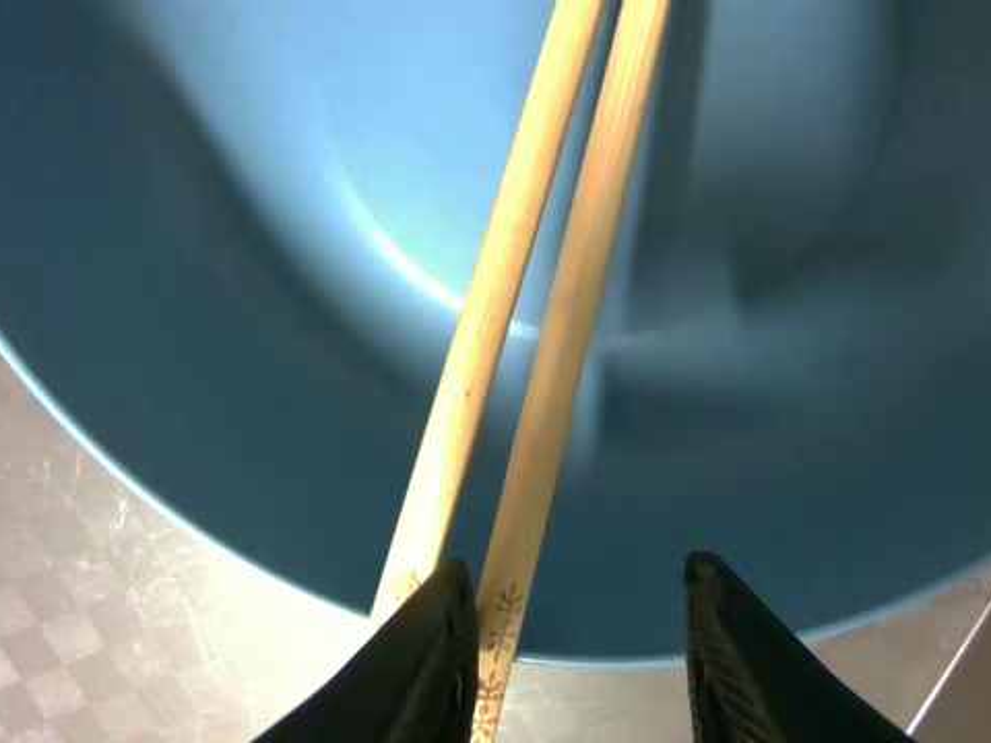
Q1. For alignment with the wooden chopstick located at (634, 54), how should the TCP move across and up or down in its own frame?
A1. 1.0 centimetres to the right, 7.2 centimetres up.

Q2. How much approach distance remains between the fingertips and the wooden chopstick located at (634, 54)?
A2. 3.6 centimetres.

